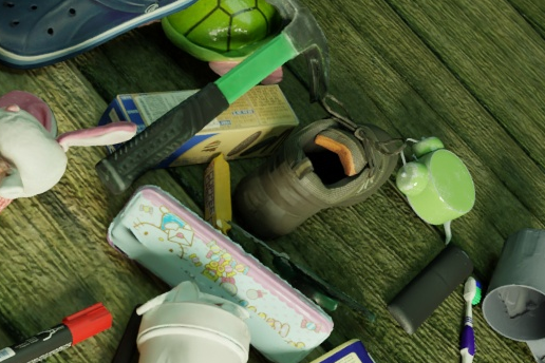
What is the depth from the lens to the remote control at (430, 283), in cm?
105.0
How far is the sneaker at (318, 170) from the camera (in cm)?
99.9
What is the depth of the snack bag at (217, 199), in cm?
95.9
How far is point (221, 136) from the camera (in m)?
0.950
